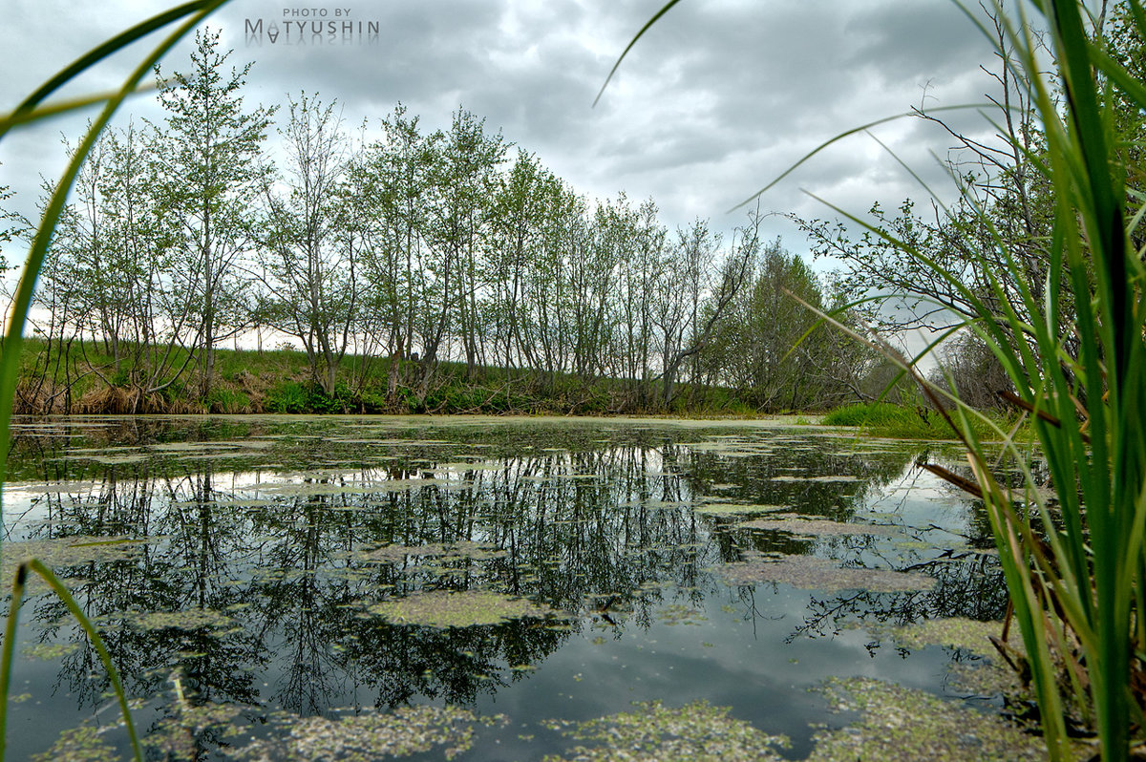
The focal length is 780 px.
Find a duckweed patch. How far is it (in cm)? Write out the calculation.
Location: (818, 574)
Endpoints: (720, 567), (933, 583)
Apparent size = √((933 - 720)² + (583 - 567)²) = 214 px
True size ≈ 90.0 cm
Distance = focal length × true size / apparent size = 780 × 90.0 / 214 = 328.0 cm
